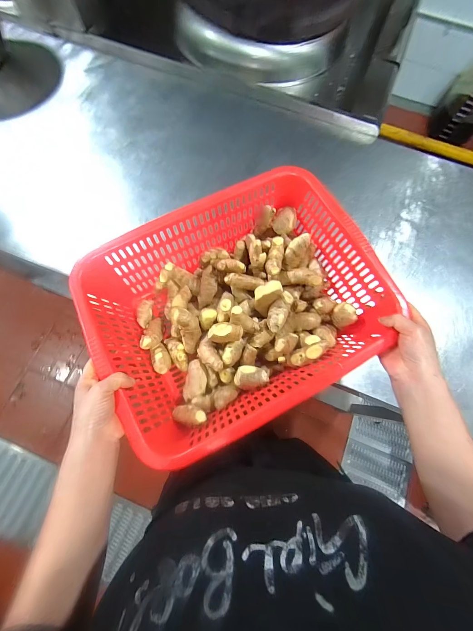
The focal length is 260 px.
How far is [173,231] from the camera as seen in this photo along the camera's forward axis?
1.427ft

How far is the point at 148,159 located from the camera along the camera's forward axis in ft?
2.02

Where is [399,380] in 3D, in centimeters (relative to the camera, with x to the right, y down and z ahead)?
(21.3, 8.5, 34.5)

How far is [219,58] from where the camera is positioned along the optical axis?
0.76 metres

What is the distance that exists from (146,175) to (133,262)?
0.916ft

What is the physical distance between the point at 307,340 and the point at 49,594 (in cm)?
40.9

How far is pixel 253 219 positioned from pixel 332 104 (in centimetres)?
58.5

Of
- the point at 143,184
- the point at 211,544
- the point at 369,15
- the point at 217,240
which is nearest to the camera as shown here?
the point at 211,544

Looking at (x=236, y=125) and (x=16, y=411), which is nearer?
(x=236, y=125)

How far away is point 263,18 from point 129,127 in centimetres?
41.2

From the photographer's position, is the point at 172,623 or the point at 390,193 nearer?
the point at 172,623

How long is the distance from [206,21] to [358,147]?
1.778 ft

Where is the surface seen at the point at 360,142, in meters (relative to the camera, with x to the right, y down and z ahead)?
(0.298, -0.417, 0.633)

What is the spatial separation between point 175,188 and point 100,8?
58.9 cm

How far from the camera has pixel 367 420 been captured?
122.5 centimetres

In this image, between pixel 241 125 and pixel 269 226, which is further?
pixel 241 125

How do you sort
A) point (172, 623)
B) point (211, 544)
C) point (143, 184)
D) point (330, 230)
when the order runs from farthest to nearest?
point (143, 184) → point (330, 230) → point (211, 544) → point (172, 623)

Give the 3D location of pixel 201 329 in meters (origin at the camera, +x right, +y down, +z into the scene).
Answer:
(-0.061, 0.025, 0.461)

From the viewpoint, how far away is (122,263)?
0.43 metres

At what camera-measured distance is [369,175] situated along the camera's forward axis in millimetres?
609

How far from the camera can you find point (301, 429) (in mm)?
1240

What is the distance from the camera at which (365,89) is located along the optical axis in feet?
2.27

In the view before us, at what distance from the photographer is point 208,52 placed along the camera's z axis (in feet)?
2.48
